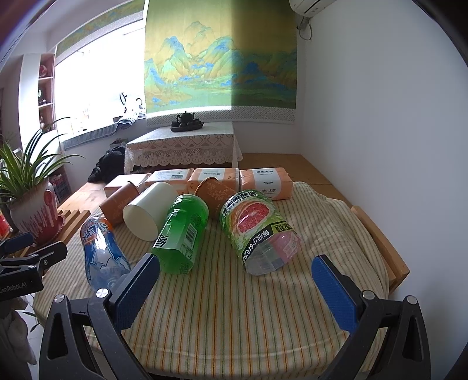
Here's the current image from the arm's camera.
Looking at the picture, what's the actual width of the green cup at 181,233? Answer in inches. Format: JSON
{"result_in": 2}
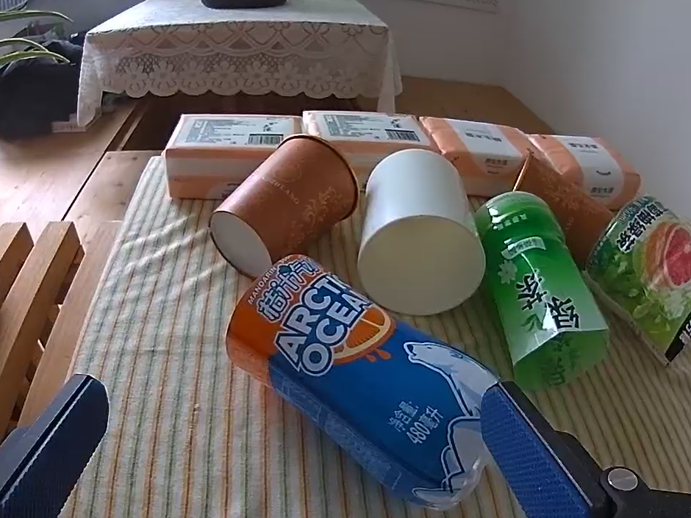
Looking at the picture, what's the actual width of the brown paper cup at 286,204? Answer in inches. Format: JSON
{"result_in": 2}
